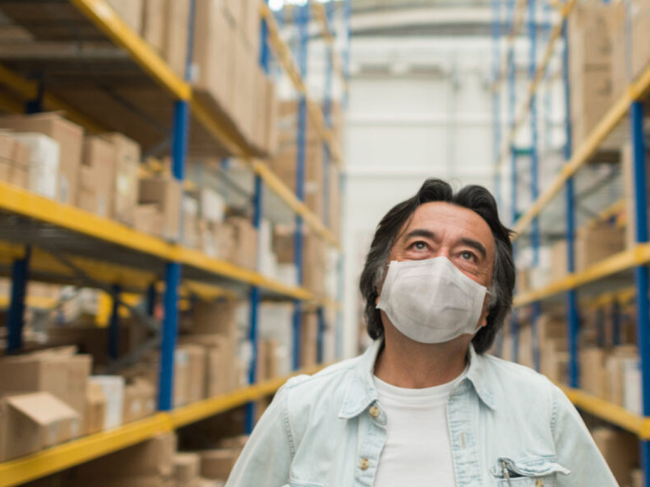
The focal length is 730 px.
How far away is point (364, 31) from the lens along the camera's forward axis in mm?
14733

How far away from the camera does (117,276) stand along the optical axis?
7.14 meters

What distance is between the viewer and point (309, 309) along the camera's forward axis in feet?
31.7

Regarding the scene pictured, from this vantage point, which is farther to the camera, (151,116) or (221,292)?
(221,292)

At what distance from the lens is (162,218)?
416 cm

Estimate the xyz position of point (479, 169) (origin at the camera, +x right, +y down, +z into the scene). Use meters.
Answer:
(3.07, -1.47, 14.21)

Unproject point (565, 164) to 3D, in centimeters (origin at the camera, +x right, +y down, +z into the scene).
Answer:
(198, -65, 584)

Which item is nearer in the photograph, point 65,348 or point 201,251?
point 65,348

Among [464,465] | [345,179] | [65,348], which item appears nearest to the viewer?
[464,465]

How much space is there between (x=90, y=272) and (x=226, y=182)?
148 centimetres

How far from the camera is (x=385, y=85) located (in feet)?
48.4

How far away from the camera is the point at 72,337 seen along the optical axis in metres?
5.17

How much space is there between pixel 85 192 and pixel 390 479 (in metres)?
2.32

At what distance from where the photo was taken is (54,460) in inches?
122

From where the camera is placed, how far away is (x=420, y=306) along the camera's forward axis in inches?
62.3

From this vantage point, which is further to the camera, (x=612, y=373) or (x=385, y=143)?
(x=385, y=143)

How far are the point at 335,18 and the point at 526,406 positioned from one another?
13302 millimetres

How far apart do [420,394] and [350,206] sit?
42.8ft

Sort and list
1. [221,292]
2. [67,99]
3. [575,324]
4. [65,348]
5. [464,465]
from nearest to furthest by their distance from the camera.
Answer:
[464,465] → [65,348] → [67,99] → [575,324] → [221,292]

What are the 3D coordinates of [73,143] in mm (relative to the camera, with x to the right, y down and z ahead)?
(-1073, -435, 3276)

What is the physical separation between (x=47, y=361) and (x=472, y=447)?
2.17 m

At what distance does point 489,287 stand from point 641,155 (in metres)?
2.72

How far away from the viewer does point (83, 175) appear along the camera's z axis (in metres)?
3.36
